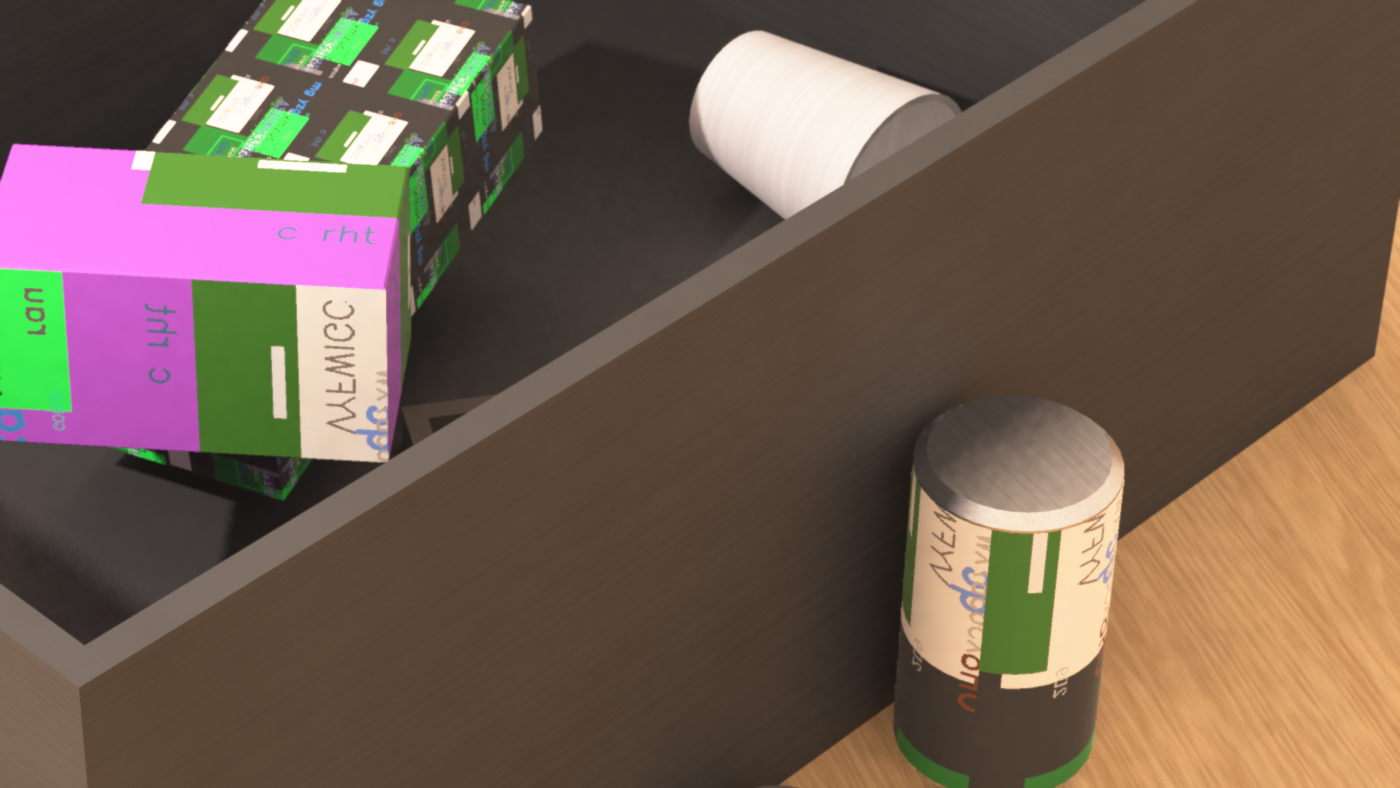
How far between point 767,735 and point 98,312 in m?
0.251

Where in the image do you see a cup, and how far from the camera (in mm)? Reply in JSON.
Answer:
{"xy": [804, 118], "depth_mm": 1568}

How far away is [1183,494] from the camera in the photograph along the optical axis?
59.31 inches

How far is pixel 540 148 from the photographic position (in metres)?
1.657

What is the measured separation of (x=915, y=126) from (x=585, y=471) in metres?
0.426

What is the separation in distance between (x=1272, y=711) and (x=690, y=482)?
0.262 m

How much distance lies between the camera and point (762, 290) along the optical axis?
1.242 m

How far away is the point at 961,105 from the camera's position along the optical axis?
165.5 cm

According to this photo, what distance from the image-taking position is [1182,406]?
1.476m

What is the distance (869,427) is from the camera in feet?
4.343

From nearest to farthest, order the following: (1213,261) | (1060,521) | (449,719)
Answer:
(449,719) → (1060,521) → (1213,261)

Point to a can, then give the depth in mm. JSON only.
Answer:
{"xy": [1006, 593], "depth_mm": 1321}

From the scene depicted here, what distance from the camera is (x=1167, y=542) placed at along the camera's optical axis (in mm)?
1486

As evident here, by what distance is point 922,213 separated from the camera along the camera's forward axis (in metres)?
1.289

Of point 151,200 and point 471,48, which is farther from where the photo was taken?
point 471,48

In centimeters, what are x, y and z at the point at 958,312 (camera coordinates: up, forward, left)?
(2.5, 133.2, -8.1)

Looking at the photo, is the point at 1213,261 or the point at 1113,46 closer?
the point at 1113,46

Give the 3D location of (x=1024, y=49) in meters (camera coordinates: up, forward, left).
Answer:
(0.131, 1.615, -0.123)

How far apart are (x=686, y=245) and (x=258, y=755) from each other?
488 mm
